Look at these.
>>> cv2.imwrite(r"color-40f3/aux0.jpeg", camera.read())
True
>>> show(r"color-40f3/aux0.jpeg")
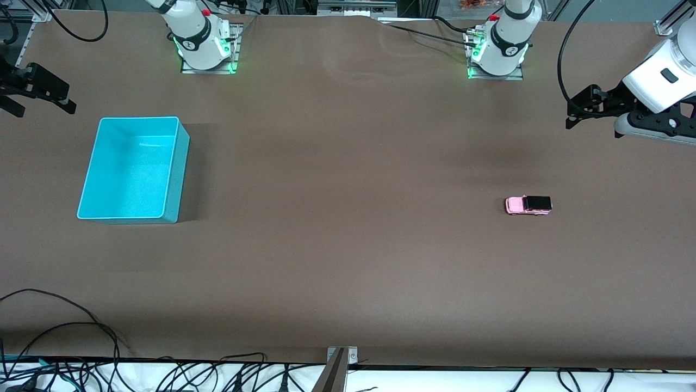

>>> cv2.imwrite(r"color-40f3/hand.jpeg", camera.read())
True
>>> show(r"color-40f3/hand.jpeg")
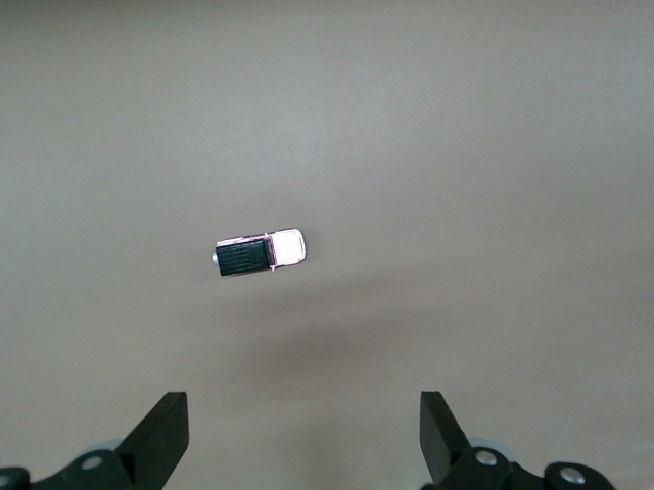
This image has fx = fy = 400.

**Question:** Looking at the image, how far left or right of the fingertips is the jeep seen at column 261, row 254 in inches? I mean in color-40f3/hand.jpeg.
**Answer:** 3.4 inches left

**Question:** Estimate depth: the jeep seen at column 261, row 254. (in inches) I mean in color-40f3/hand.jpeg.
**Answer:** 21.8 inches

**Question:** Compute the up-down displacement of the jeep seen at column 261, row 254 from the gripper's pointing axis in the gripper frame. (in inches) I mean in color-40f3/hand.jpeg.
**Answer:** 0.8 inches up

